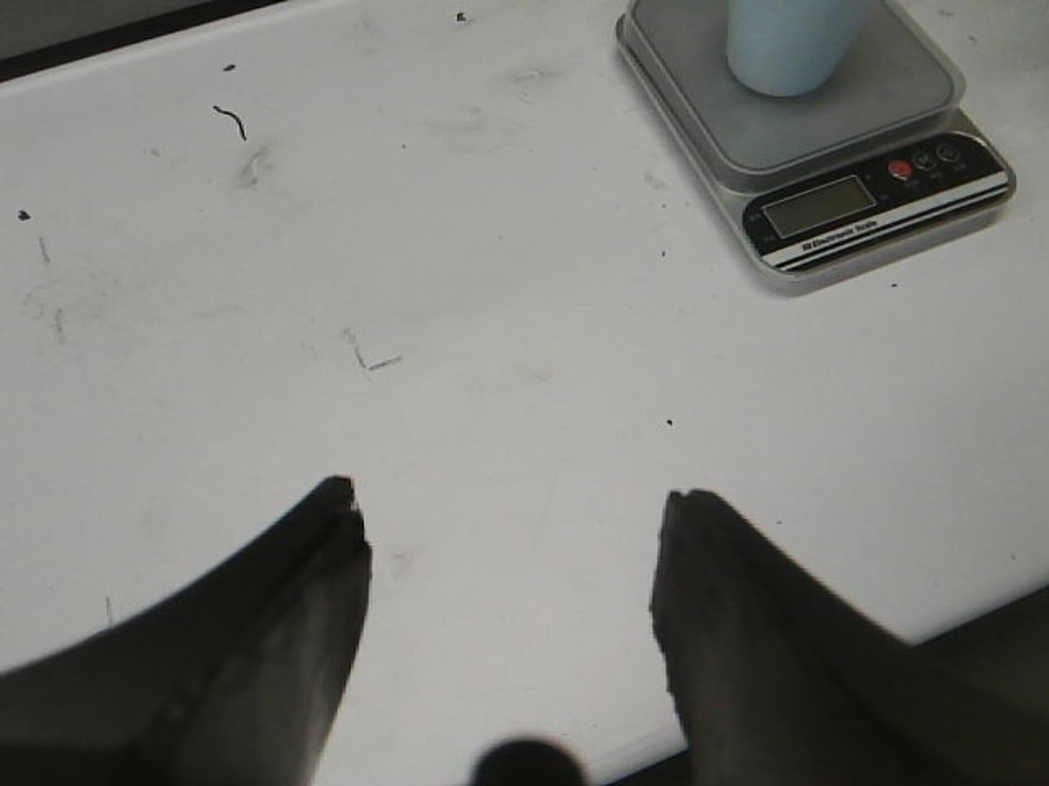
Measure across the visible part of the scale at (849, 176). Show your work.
Real size ≈ 14.9 cm
Opposite edges: (703, 179), (928, 38)
Size in pixels = √((928 − 703)² + (179 − 38)²) = 266 px
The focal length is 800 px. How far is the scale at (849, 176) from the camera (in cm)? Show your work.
Depth = focal length × real size / size in pixels = 800 × 14.9 / 266 = 44.8 cm
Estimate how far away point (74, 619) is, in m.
0.347
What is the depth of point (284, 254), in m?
0.433
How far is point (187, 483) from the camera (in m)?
0.374
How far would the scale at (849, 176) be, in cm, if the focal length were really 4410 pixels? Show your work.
Depth = focal length × real size / size in pixels = 4410 × 14.9 / 266 = 247.0 cm
